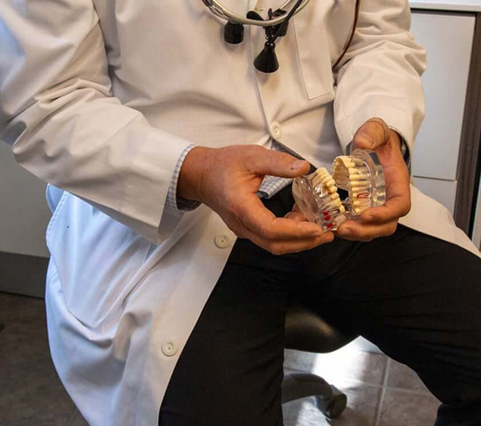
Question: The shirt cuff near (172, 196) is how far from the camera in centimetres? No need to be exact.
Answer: 113

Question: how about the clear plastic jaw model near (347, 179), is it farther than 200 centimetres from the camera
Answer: no

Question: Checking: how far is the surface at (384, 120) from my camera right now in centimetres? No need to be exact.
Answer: 122

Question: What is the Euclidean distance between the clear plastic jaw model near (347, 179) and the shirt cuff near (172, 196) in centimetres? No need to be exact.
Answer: 18

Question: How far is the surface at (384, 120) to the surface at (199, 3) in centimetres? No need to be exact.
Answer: 24

